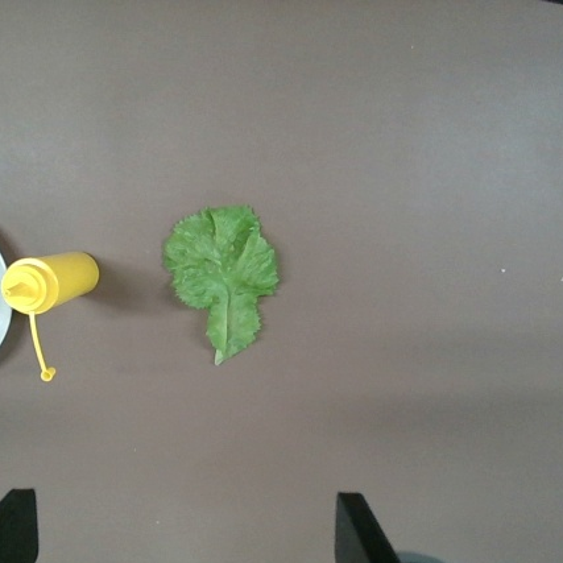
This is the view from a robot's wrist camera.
[request] Would pushing the yellow squeeze bottle seen at (38,284) toward the gripper mean moving it leftward in the camera's view?
[reply] no
[request] With the picture turned half a revolution, where would the gripper lie relative to the yellow squeeze bottle seen at (38,284), left or right?
[reply] left
